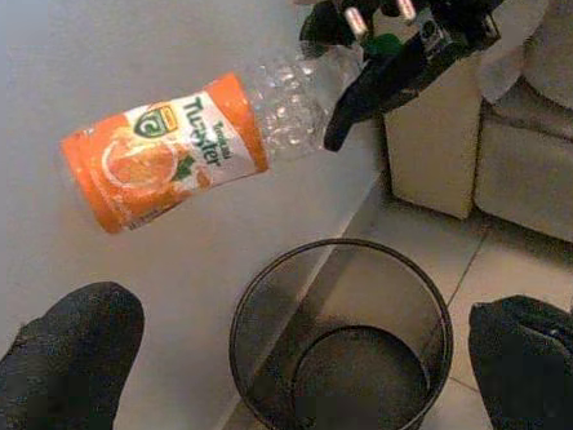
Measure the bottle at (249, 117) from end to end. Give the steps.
Real size: about 15.2 cm
Opposite edges: (79, 190), (357, 72)
Apparent size = sqrt((357 - 79)^2 + (190 - 72)^2) = 302 px
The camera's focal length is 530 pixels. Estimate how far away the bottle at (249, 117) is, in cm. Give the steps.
Depth = focal length * real size / apparent size = 530 * 15.2 / 302 = 26.7 cm
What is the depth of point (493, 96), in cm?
64.4
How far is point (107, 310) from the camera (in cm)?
9.0
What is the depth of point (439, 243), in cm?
91.7
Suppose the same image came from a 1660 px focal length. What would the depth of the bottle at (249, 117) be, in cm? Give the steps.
Depth = focal length * real size / apparent size = 1660 * 15.2 / 302 = 83.5 cm
